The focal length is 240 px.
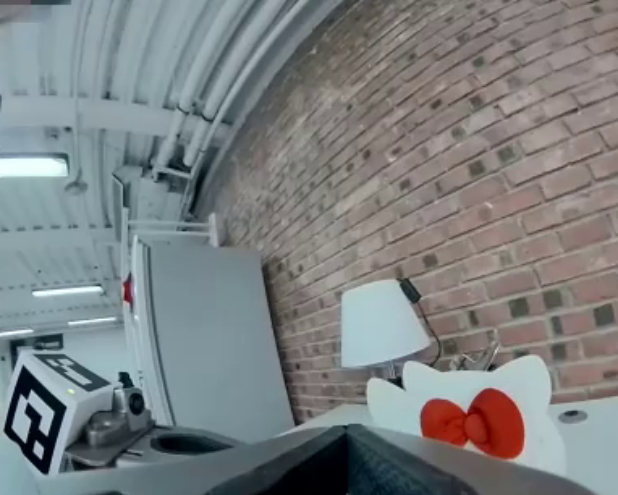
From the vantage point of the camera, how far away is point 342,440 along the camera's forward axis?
3.26 inches

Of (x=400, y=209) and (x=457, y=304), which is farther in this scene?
(x=400, y=209)

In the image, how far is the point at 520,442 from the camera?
11.8 cm

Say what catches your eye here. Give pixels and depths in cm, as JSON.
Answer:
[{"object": "backpack", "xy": [476, 411], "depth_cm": 14.9}]

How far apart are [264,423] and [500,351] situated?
93.9cm

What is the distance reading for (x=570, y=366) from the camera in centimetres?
29.6

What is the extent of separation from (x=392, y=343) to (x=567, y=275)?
0.410m

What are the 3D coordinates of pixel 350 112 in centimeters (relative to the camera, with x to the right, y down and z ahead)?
(14.1, -51.5, 89.9)

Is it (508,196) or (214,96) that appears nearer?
(508,196)

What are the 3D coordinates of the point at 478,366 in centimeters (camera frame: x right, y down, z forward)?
(33.6, 22.5, 37.4)

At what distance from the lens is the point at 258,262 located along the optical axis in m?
1.200

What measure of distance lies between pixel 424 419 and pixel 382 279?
0.557 m

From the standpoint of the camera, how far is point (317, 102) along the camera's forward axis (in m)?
1.065

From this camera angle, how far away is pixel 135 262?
33.51 inches

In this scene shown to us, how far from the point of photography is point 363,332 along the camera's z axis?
482 mm

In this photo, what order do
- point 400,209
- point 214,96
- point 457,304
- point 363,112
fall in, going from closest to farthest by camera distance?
point 457,304
point 400,209
point 363,112
point 214,96

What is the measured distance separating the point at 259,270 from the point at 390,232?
692 mm

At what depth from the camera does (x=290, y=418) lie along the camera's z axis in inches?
37.14
